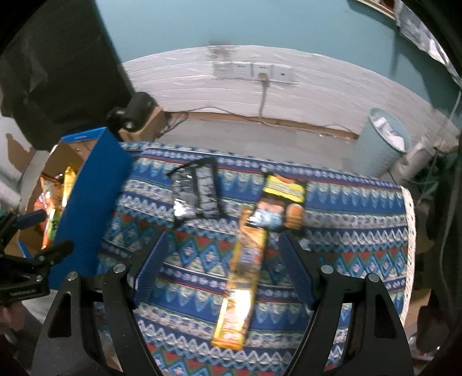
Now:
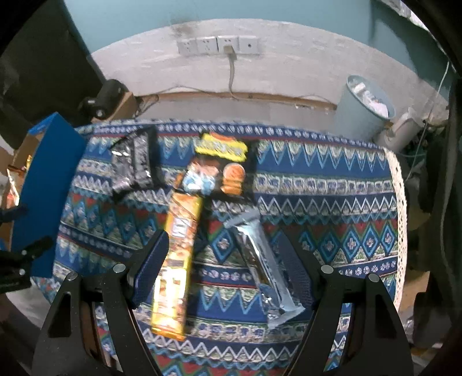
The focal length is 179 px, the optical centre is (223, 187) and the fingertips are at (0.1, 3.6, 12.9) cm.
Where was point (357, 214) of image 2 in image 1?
[378, 243]
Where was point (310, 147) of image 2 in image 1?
[347, 188]
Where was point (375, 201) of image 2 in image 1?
[392, 233]
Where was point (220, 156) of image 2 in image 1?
[284, 196]
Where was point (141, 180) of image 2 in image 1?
[207, 210]
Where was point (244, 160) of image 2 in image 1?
[302, 201]
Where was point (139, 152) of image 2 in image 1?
[203, 183]
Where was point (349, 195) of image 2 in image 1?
[373, 228]
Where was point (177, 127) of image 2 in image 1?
[237, 162]
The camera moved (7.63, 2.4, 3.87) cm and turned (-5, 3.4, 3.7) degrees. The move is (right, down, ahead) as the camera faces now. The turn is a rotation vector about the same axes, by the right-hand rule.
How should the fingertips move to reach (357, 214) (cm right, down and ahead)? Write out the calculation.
Same point in image 1: (378, 243)
Lens distortion: too large to triangulate
Depth ~ 20.4 cm
Right of the camera ~ 19.5 cm
Down from the camera ~ 3.9 cm
From the fingertips = (right, down, depth) - fingertips = (19.5, 3.9, 20.4) - (0.1, 3.6, 12.9) = (19.4, 0.3, 7.5) cm
Between the fingers? no
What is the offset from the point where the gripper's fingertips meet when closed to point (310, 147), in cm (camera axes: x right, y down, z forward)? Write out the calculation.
Same point in image 1: (347, 188)
Lens distortion: too large to triangulate
Depth ~ 23.7 cm
Right of the camera ~ 12.9 cm
Down from the camera ~ -5.9 cm
From the fingertips = (right, down, depth) - fingertips = (12.9, -5.9, 23.7) - (0.1, 3.6, 12.9) = (12.8, -9.5, 10.8) cm
Between the fingers? no
